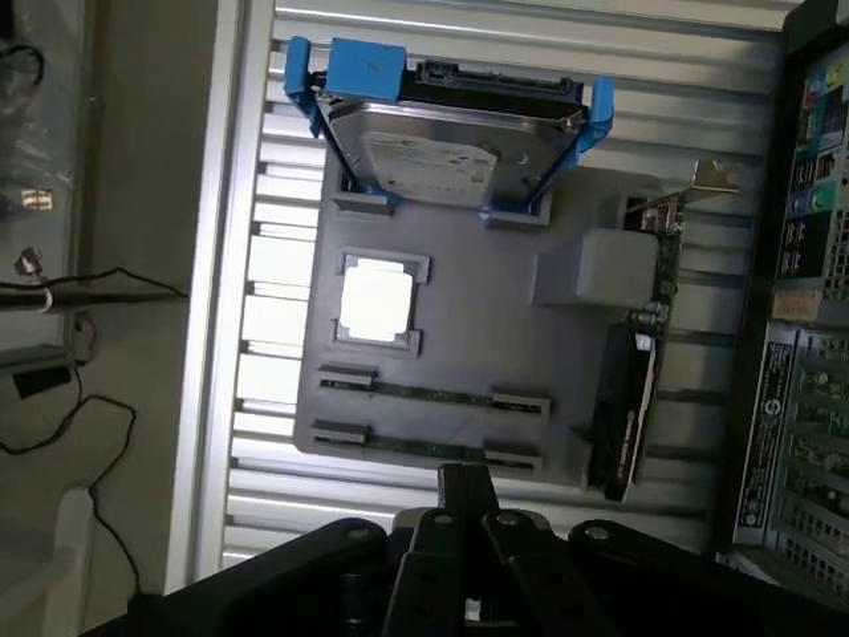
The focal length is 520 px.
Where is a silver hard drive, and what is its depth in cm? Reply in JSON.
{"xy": [443, 146], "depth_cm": 21.9}
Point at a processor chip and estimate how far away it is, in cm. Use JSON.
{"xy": [376, 300], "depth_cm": 32.4}
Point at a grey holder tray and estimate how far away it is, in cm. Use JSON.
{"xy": [463, 311], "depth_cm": 33.7}
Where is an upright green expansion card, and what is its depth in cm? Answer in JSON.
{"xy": [637, 370], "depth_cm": 26.6}
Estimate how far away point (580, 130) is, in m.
0.196
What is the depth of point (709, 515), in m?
0.345
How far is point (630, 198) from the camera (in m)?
0.297
